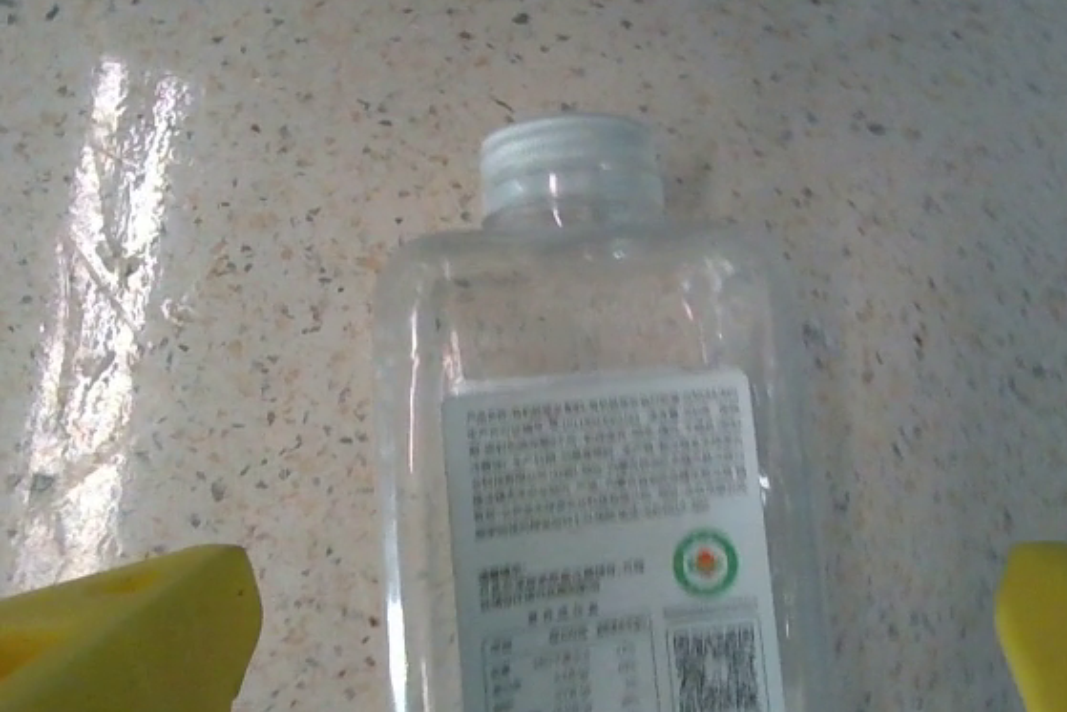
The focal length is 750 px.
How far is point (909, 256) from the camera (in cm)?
21.3
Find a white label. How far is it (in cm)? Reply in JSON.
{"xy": [617, 621], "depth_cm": 13.7}
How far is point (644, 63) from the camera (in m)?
0.205
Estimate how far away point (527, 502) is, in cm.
13.7
